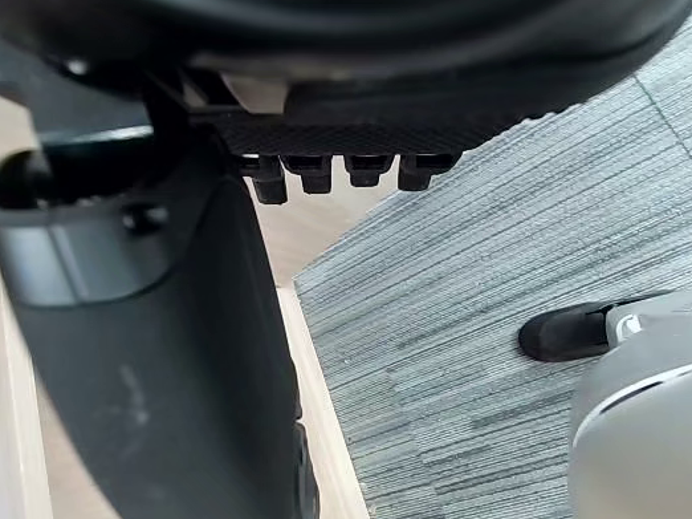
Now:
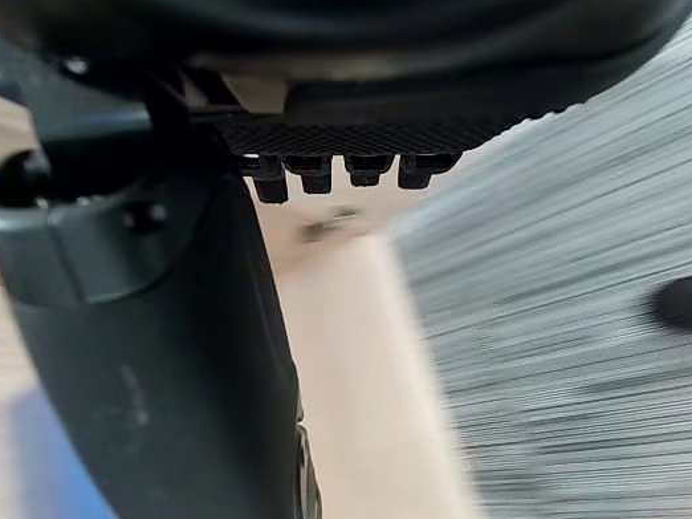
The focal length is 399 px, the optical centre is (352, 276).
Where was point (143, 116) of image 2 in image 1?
on the gripper
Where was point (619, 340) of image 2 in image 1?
[503, 373]
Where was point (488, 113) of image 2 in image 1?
on the gripper
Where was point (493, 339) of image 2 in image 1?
[396, 382]
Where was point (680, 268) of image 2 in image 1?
[546, 304]
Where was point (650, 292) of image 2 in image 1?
[522, 329]
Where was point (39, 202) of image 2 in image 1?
on the gripper
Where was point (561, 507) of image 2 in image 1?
out of view
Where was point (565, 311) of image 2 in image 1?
[455, 350]
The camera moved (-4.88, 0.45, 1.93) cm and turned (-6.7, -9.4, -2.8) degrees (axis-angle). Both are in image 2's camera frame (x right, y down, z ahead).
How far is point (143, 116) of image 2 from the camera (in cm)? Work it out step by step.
Same point in image 1: it moves with the camera, so can't triangulate
Depth ≈ 4.9 cm
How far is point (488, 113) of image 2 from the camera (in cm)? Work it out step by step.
Same point in image 1: it moves with the camera, so can't triangulate
Depth ≈ 6.0 cm
